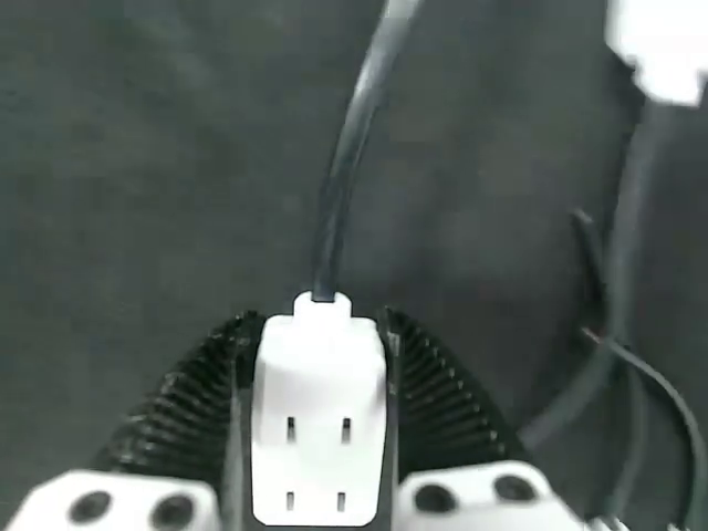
(1) Depth ordering question: the white socket at <321, 409> in front of the surface at <550, 257> relative to the camera? Reply YES or NO.
Solution: YES
(2) Depth ordering question: the surface at <159, 205> in front of the surface at <148, 423> relative to the camera? Reply YES or NO.
Solution: NO
(3) How far is the surface at <111, 186> from me, looking through this camera (centimetres)? Digits only.
Solution: 14.9
(4) Kindly provide the distance between the surface at <118, 39> and the white socket at <321, 409>. Answer in centimetres. Digits only.
Solution: 11.0
(5) Camera distance of the surface at <502, 135> (centimetres)? Digits only.
Solution: 14.6
(6) Quick one: depth of the surface at <485, 47> (centimetres)? Digits only.
Solution: 13.7
(7) What's the distance to the surface at <118, 39> from the camera position (centimetres)? Digits only.
Solution: 13.4
